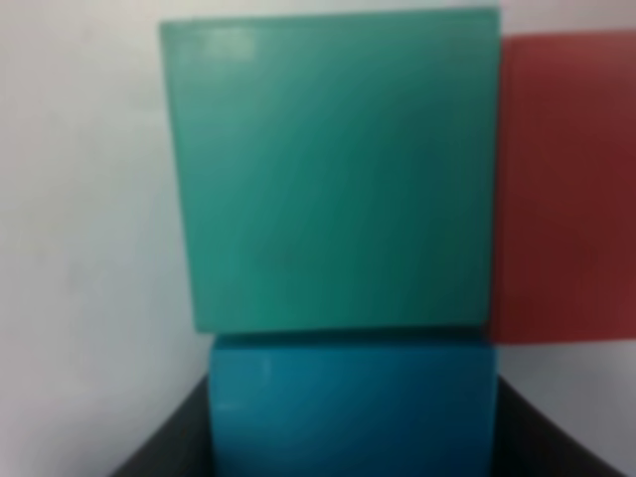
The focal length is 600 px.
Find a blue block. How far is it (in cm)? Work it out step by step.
Pixel: (352, 406)
Opposite edges: (210, 403), (495, 403)
Apparent size = 495 - 210 = 285 px
Actual size ≈ 4.2 cm
Depth = focal length × actual size / apparent size = 600 × 4.2 / 285 = 8.8 cm
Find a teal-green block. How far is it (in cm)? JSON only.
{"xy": [338, 179], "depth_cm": 7.7}
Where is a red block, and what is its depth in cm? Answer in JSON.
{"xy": [565, 189], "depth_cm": 7.6}
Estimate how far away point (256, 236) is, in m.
0.08
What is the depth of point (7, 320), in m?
0.12
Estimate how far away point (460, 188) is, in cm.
7.7
